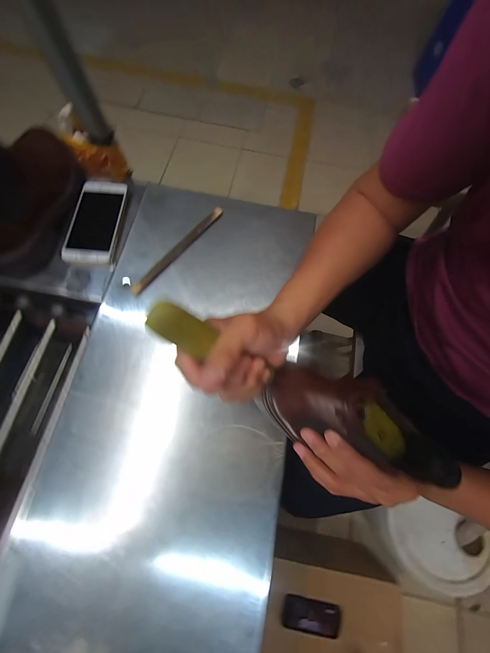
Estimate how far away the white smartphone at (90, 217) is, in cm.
39.9
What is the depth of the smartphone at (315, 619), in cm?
70.0
